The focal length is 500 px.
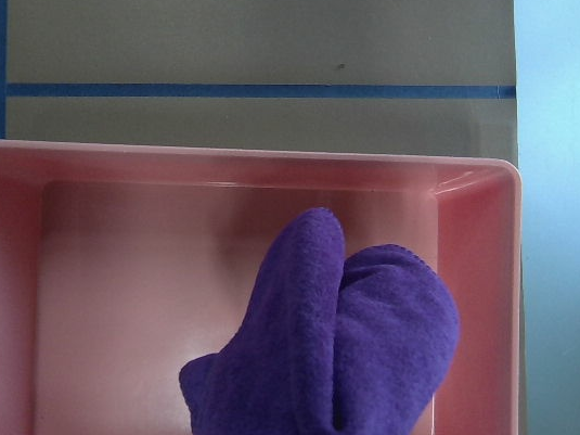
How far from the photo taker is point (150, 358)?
0.376 m

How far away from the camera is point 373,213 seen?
396 mm

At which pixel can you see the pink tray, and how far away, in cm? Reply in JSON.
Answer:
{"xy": [226, 155], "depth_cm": 28.6}

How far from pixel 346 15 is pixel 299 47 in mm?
46

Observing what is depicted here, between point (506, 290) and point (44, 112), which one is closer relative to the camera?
point (506, 290)

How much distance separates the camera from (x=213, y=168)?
0.330 metres

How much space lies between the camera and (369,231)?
39.5cm

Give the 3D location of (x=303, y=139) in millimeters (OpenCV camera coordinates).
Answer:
(10, -62, 396)

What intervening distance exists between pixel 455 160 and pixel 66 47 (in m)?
0.299

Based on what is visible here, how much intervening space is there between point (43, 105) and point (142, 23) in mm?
99

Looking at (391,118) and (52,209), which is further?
(391,118)

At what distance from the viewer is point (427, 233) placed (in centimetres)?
39.9

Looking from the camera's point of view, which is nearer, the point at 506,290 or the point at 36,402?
the point at 506,290

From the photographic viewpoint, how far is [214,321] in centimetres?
37.9

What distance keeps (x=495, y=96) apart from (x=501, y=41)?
4.5cm

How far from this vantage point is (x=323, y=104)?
0.399 metres

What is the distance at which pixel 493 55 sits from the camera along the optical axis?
0.411 m

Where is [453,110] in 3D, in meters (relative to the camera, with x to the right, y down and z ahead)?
(0.132, -0.087, 0.407)

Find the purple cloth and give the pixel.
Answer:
[327, 359]
